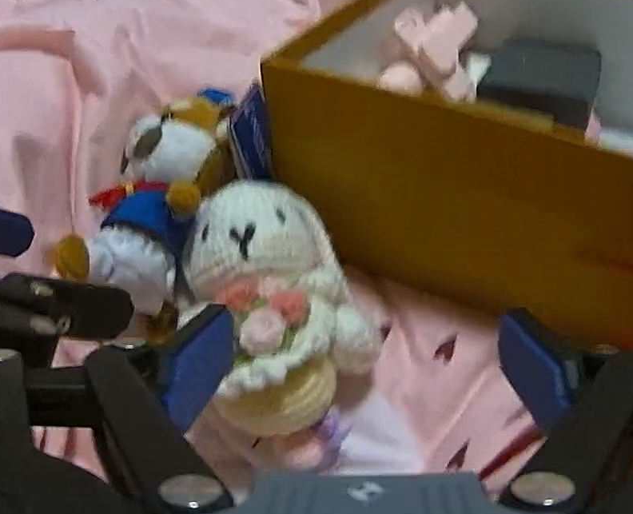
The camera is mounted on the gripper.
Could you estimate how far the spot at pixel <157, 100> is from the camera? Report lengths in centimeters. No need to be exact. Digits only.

34

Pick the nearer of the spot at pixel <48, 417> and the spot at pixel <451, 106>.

spot at pixel <48, 417>

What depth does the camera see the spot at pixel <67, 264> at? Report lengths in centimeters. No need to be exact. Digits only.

25

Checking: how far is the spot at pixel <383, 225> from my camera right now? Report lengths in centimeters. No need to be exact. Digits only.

30

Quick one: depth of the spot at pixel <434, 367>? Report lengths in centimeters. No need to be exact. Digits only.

28

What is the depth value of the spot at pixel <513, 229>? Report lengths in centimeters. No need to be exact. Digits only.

25

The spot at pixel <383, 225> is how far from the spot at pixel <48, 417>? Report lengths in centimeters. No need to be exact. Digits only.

23

